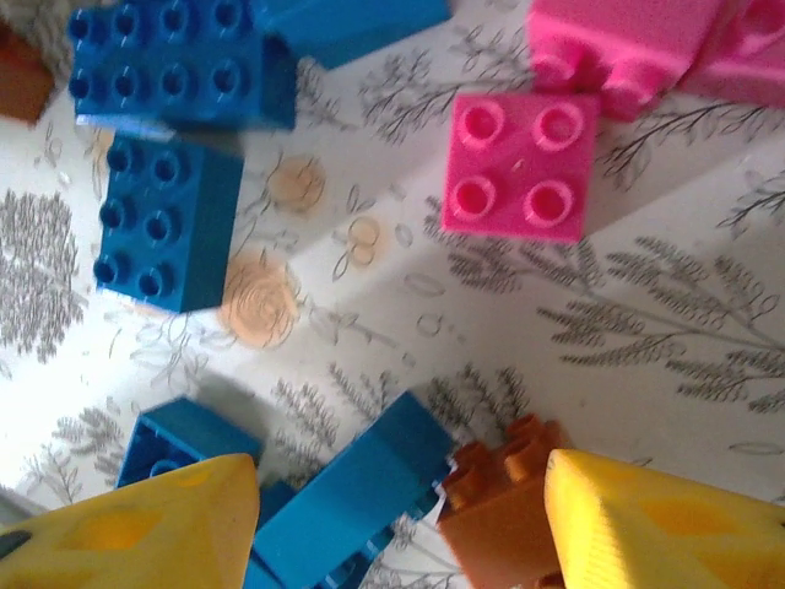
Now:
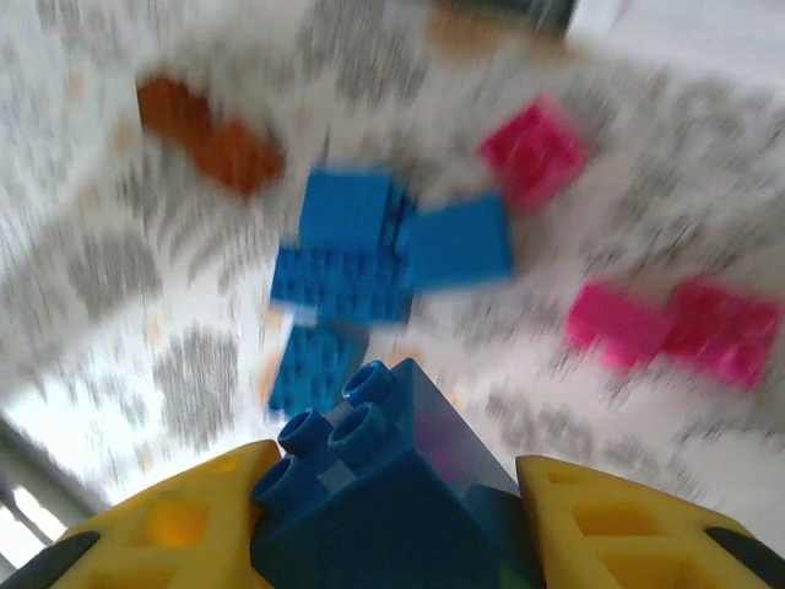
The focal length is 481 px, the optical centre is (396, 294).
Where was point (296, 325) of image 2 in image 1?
[116, 135]
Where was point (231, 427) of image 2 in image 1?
[79, 318]
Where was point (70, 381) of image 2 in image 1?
out of view
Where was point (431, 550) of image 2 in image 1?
moved
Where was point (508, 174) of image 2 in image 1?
out of view
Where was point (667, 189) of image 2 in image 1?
out of view
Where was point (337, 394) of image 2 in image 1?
[192, 232]
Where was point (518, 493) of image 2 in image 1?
on the gripper
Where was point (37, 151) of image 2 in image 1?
out of view
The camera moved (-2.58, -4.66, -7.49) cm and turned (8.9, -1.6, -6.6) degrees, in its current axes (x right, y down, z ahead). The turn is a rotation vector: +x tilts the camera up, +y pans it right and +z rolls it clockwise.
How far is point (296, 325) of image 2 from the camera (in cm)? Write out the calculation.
Same point in image 1: (116, 135)
Lens distortion: small
Corrected for the turn = (116, 135) rotated by (-8.9, 1.6, 6.6) degrees = (160, 188)
Shift in y = 188 - 325 = -137 px
Pixels from centre = 188 - 294 = -106 px
Depth = (focal length * move down - pixels from centre * move ahead) / shift = (481 * (-4.66) - (-106) * (-7.49)) / (-137) = (-2241.46 - 793.94) / (-137) = -3035.4 / (-137) = 22.2 cm
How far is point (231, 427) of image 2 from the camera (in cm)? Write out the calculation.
Same point in image 1: (79, 318)
Lens distortion: small
Corrected for the turn = (79, 318) rotated by (-8.9, 1.6, 6.6) degrees = (89, 357)
Shift in x = 89 - 231 = -142 px
Pixels from centre = 89 - 396 = -307 px
Depth = (focal length * move right - pixels from centre * move ahead) / shift = (481 * (-2.58) - (-307) * (-7.49)) / (-142) = (-1240.98 - 2299.43) / (-142) = -3540.41 / (-142) = 24.9 cm
